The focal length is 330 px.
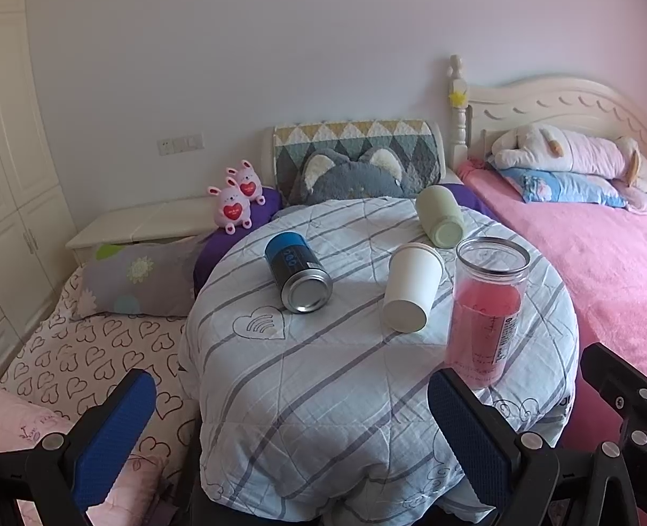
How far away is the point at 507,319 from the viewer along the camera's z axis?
0.243 metres

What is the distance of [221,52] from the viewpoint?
1.194 meters

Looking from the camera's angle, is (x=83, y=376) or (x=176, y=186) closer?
(x=83, y=376)

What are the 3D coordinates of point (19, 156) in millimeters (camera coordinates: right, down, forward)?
(-1656, -631, 1166)

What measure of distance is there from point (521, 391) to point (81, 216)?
2.215 metres

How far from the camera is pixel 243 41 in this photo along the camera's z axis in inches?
46.10

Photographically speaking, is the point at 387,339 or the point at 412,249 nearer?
the point at 387,339

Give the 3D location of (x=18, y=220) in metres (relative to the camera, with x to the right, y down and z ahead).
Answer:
(-1.639, -0.261, 1.204)

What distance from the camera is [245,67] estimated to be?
123.5 cm

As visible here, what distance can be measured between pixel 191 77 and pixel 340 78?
67.0 centimetres

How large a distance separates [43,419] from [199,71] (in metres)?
1.452

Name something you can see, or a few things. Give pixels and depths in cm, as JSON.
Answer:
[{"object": "blue can", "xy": [297, 272], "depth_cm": 37.7}, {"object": "white paper cup", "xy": [412, 287], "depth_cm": 34.9}, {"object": "bench", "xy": [350, 379], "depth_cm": 30.9}]

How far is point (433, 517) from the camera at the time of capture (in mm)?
341

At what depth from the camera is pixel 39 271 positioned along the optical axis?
53.98 inches

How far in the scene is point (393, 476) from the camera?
0.255 metres

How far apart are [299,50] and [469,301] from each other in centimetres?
134.3

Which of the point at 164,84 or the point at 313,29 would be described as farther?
the point at 164,84

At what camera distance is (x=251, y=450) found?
0.300 meters
